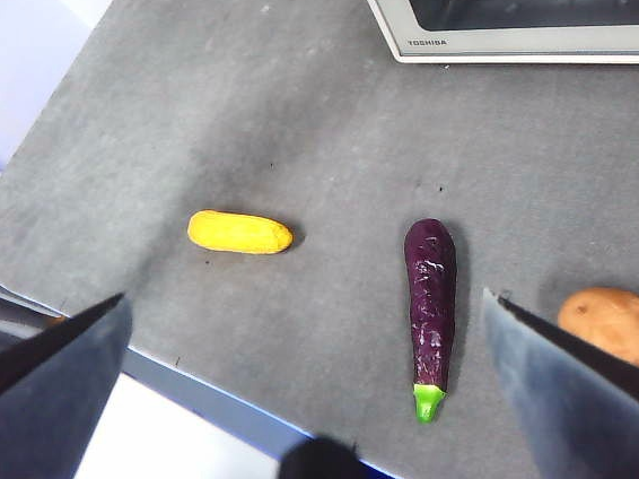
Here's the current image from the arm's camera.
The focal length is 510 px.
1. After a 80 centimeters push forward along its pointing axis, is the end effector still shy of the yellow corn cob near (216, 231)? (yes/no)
No.
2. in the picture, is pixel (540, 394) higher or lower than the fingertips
Lower.
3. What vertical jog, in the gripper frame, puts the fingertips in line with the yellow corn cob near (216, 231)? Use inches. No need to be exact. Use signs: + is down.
6
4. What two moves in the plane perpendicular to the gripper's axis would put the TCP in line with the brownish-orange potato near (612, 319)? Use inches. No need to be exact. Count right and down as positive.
(8, 5)
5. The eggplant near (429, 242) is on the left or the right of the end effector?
right
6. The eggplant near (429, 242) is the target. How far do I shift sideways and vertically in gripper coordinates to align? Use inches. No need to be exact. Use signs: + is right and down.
(4, 5)
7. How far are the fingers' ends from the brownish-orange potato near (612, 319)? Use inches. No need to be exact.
11
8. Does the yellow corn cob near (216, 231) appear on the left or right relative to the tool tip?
left
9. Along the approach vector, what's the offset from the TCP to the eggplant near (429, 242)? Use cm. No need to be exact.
28
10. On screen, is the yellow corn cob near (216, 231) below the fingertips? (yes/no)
No.
